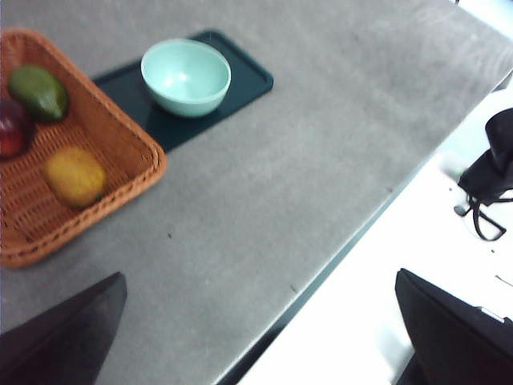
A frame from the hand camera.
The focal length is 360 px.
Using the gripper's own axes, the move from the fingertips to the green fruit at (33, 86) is 27.1 centimeters to the left, 3.8 centimeters up and 34.1 centimeters forward.
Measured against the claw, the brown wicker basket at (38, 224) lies left.
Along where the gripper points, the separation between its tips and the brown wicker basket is 25.5 centimeters.
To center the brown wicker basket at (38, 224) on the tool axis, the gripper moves 24.5 centimeters to the left and 10.0 centimeters down.
